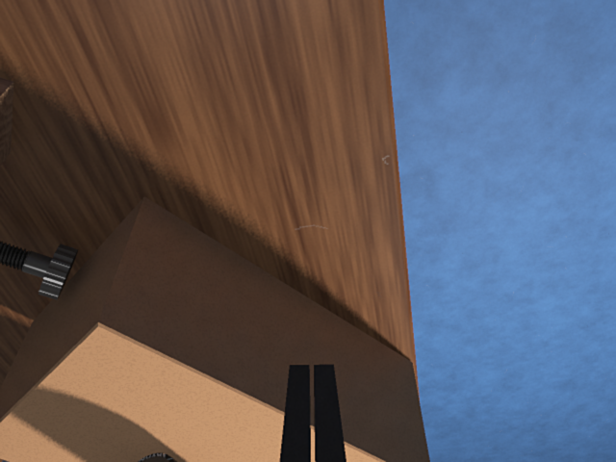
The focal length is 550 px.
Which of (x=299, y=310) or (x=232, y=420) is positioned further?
(x=299, y=310)

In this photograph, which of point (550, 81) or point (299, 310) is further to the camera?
point (550, 81)

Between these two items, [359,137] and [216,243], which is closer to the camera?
[359,137]

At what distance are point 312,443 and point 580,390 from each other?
5.864 feet

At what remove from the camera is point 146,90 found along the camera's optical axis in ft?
0.671

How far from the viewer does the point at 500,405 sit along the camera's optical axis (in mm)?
1799

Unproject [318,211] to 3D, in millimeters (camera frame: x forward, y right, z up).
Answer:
(241, 4, 9)

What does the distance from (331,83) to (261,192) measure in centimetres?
5.7

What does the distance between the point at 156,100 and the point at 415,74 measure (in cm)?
92.8

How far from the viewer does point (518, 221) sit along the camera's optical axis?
1299 millimetres

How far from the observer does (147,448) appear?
9.18 inches

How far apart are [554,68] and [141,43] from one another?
3.411ft

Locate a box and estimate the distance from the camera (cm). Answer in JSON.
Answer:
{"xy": [192, 361], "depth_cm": 20.0}

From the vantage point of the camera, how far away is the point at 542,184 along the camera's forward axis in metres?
1.229

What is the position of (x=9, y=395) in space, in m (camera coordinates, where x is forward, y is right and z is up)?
(0.232, -0.125, -0.069)

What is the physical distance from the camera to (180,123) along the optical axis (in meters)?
0.213

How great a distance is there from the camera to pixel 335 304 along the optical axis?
0.280 metres

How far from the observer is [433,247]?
4.433 feet

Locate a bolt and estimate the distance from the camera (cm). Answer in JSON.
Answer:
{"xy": [41, 266], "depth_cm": 24.1}
